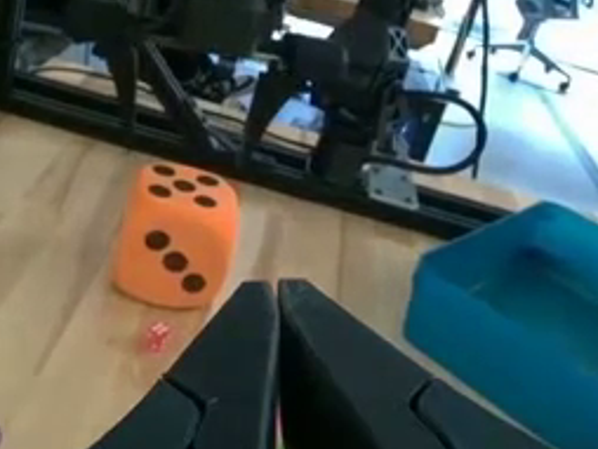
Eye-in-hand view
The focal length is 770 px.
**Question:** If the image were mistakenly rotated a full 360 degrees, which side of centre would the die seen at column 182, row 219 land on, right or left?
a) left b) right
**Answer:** a

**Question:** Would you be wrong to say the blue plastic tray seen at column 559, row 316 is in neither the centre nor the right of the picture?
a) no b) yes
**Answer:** b

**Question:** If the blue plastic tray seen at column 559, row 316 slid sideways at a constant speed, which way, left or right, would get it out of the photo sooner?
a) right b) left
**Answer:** a

